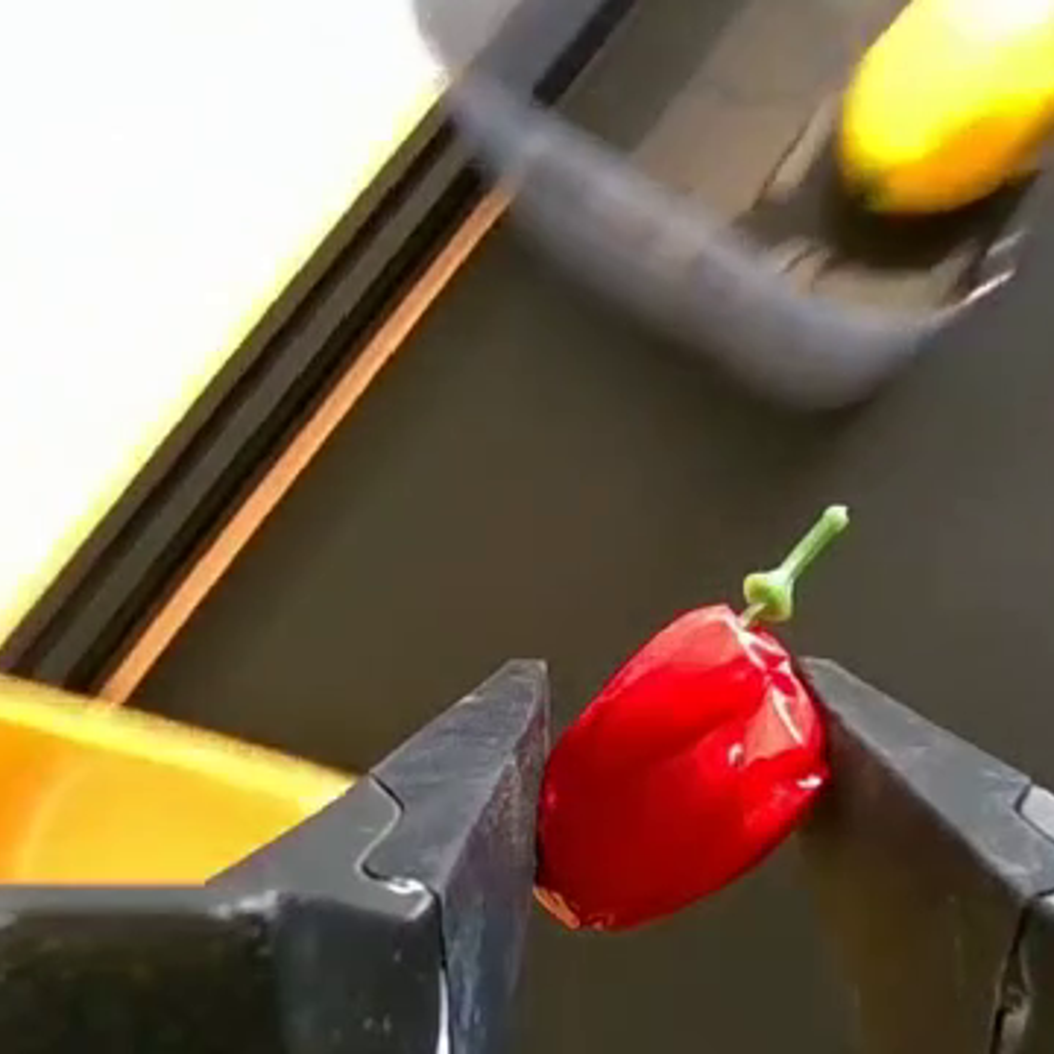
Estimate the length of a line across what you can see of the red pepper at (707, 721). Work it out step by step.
True size ≈ 2.3 cm
Opposite edges: (638, 652), (800, 813)
Size in pixels = √((800 - 638)² + (813 - 652)²) = 228 px
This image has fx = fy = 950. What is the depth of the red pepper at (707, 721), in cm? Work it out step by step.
Depth = focal length × true size / size in pixels = 950 × 2.3 / 228 = 9.6 cm
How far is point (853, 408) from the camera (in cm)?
25.8
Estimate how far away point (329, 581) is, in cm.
26.3
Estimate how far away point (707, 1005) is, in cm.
23.5
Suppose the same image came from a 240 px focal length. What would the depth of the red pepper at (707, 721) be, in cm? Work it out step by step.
Depth = focal length × true size / size in pixels = 240 × 2.3 / 228 = 2.4 cm
